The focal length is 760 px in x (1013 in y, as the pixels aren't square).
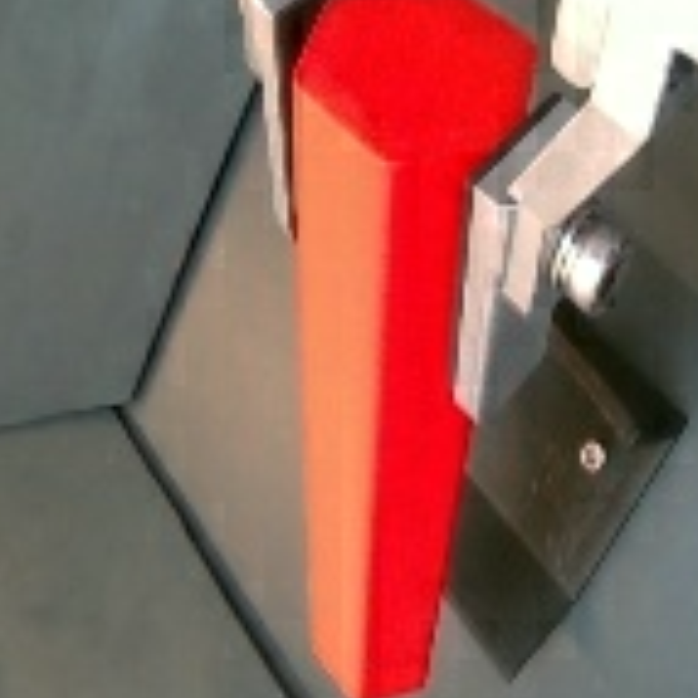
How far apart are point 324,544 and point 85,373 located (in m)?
0.36

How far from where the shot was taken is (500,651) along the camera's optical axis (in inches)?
12.47

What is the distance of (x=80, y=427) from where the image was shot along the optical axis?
1.679 ft

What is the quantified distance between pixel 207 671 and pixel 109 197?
21.7 centimetres

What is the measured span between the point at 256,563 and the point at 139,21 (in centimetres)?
23.8

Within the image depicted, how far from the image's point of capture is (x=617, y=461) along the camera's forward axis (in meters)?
0.32

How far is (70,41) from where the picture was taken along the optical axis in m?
0.43

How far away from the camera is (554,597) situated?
32.9 centimetres

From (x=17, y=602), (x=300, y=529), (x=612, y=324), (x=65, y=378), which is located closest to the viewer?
(x=612, y=324)

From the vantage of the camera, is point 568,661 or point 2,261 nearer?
point 568,661

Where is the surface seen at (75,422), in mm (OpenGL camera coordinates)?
(-183, -37, -513)

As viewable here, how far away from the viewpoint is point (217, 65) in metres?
0.44

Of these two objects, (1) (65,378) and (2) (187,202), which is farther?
(1) (65,378)

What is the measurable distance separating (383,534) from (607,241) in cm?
8.0

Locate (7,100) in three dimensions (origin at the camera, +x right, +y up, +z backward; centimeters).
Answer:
(-19.4, 10.5, -44.4)

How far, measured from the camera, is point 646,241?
32.0 cm

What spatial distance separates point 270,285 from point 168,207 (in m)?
0.08

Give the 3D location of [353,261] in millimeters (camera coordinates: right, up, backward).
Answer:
(1, 11, -126)

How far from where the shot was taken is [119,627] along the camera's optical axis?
0.45 metres

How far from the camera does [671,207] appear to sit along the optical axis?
315 mm

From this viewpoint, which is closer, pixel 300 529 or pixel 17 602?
pixel 300 529

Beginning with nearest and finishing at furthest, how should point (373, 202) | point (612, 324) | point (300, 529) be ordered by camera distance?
point (373, 202) → point (612, 324) → point (300, 529)

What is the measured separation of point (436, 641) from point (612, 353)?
5.49 inches
